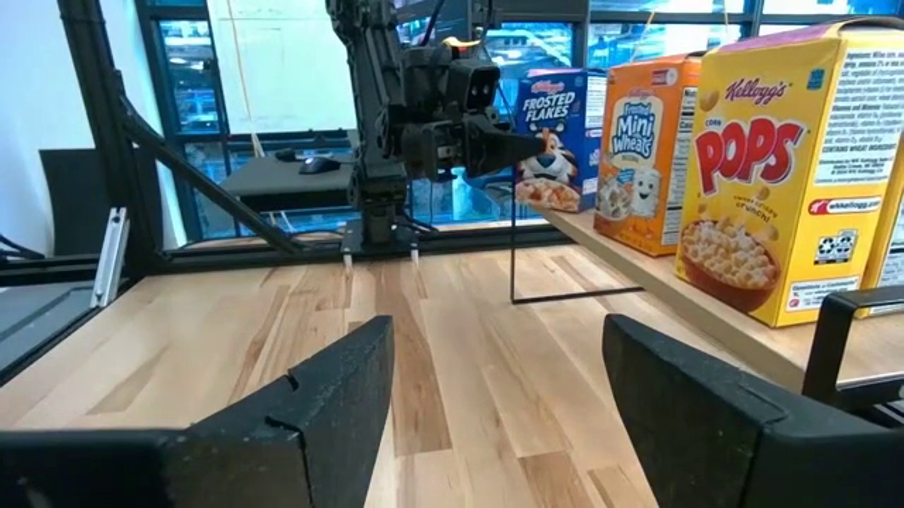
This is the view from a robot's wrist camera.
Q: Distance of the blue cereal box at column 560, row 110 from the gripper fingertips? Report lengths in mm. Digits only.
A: 352
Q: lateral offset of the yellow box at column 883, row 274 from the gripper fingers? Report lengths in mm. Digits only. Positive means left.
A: -165
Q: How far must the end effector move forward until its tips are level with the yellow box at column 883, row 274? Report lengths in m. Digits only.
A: 0.079
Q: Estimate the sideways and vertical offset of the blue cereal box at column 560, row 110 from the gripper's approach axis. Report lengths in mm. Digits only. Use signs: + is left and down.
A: (-79, -33)
